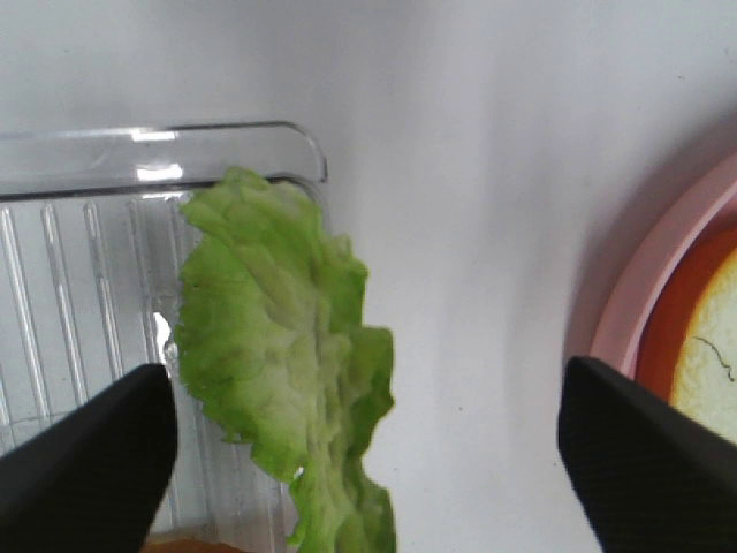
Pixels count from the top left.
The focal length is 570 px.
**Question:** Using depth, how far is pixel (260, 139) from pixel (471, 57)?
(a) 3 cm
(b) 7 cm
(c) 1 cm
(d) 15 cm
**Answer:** (b) 7 cm

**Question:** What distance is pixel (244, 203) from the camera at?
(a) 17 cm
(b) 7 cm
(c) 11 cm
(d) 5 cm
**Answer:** (c) 11 cm

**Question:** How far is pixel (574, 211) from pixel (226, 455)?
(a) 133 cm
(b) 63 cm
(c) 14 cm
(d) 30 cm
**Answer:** (c) 14 cm

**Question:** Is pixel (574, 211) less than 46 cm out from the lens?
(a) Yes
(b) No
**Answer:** (a) Yes

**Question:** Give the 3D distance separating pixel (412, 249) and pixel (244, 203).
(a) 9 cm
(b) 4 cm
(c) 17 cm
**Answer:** (a) 9 cm

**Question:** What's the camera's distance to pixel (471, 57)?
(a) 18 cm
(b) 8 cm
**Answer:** (a) 18 cm

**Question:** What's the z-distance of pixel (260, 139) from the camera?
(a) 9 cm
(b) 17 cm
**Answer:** (b) 17 cm

